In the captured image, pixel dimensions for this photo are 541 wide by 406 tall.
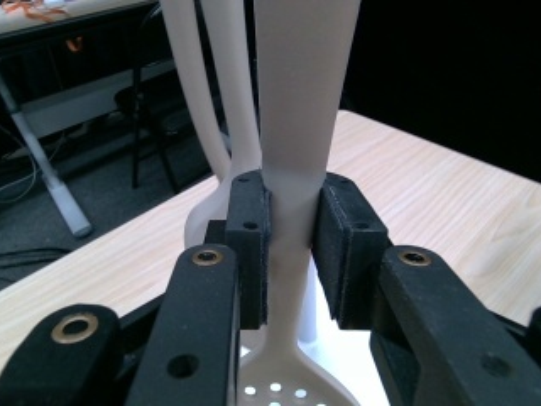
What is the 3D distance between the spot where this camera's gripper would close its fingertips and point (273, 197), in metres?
0.015

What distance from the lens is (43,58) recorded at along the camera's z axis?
58.22 inches

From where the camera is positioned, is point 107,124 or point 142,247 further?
point 107,124

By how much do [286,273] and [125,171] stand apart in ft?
5.593

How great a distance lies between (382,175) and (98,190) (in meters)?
1.389

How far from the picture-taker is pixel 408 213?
46.2 centimetres

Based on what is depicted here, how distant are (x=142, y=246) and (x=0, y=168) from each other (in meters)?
1.744

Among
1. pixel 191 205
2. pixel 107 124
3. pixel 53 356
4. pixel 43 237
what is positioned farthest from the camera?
pixel 107 124

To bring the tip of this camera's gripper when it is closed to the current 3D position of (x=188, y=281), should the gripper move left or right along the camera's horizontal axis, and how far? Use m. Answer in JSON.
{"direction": "left", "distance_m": 0.023}

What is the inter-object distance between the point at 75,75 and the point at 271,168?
5.787 ft

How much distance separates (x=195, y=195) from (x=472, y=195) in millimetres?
373

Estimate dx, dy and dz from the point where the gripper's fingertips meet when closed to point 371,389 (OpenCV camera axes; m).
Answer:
(0.073, 0.149, 0.184)

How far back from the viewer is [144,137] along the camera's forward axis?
5.876 ft

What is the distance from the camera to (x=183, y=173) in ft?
5.360

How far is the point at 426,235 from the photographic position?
0.433 meters

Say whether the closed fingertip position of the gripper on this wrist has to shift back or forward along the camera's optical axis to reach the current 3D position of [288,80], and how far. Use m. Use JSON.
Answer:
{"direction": "back", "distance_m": 0.034}

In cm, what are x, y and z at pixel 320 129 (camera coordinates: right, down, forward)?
(1.2, -1.7, 8.6)

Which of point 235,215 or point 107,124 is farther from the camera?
point 107,124

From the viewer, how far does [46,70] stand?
1.505 m

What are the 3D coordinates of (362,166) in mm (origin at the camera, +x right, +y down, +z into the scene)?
(136, -54, 545)

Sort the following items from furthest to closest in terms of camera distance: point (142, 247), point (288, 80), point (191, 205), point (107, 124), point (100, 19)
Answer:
point (107, 124) > point (100, 19) > point (191, 205) > point (142, 247) > point (288, 80)

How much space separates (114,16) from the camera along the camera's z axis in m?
0.916

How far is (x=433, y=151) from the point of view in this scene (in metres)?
0.565

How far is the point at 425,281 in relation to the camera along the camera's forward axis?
69 millimetres

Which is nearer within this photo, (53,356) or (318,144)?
(53,356)

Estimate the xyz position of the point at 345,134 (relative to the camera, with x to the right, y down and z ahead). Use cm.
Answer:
(12.6, -11.5, 61.8)

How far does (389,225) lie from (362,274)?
0.385 metres
